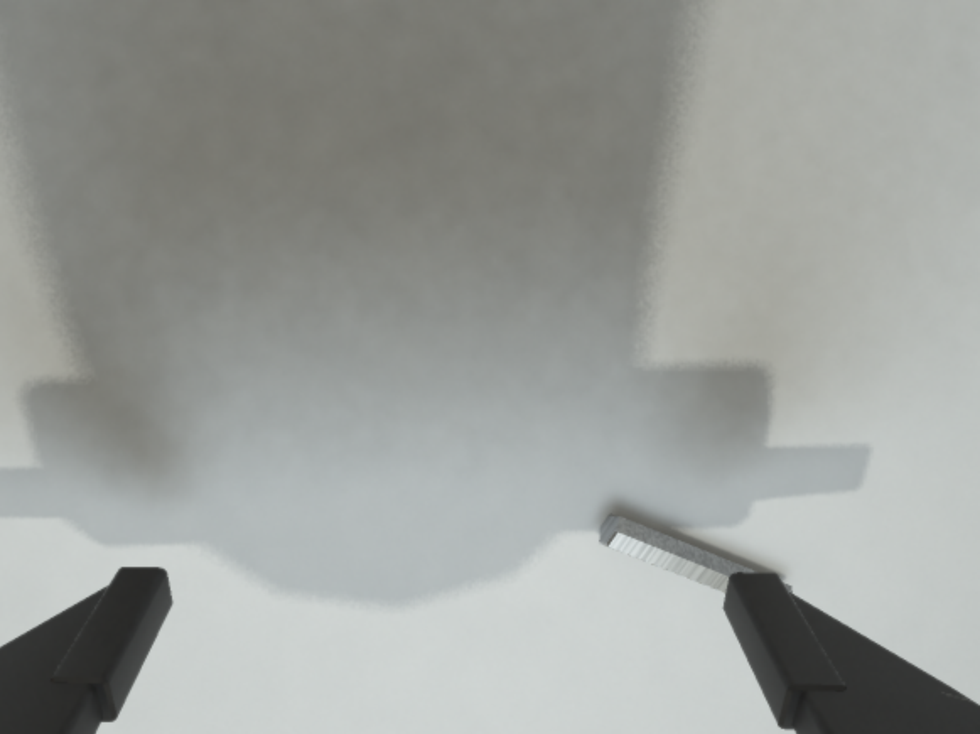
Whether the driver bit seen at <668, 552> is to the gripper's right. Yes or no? Yes
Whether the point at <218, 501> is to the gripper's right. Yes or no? No
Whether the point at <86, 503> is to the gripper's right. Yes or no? No
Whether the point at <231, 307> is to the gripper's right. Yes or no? No
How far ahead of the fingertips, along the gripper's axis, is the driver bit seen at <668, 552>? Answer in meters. 0.018 m
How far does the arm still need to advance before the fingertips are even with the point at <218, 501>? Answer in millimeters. 18 mm
